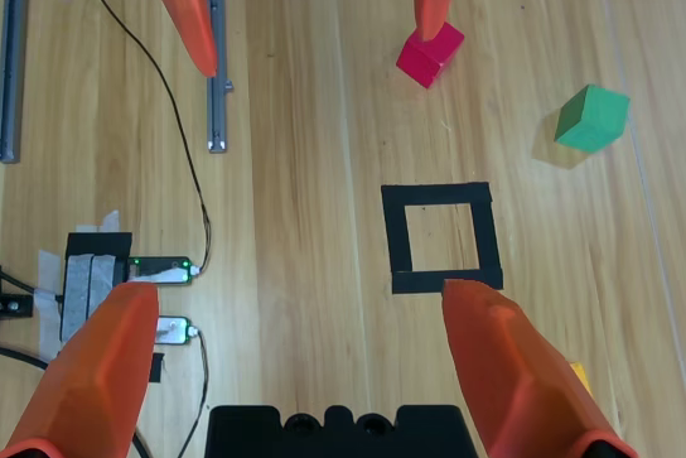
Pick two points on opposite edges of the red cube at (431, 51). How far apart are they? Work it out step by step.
Real size ≈ 4.3 cm
Opposite edges: (410, 35), (447, 63)
Size in pixels = √((447 − 410)² + (63 − 35)²) = 46 px
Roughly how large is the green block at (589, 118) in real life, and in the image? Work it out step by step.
Real size ≈ 5.8 cm
Opposite edges: (561, 109), (623, 129)
Size in pixels = √((623 − 561)² + (129 − 109)²) = 65 px
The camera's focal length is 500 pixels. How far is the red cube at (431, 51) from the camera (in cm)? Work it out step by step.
Depth = focal length × real size ÷ size in pixels = 500 × 4.3 ÷ 46 = 46.7 cm
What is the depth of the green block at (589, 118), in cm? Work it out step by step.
Depth = focal length × real size ÷ size in pixels = 500 × 5.8 ÷ 65 = 44.6 cm
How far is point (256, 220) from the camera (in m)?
0.45
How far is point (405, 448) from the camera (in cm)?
7.5
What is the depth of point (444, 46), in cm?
44.6
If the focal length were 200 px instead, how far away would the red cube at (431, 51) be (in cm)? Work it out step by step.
Depth = focal length × real size ÷ size in pixels = 200 × 4.3 ÷ 46 = 18.7 cm
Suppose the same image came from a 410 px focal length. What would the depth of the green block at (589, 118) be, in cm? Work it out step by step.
Depth = focal length × real size ÷ size in pixels = 410 × 5.8 ÷ 65 = 36.6 cm
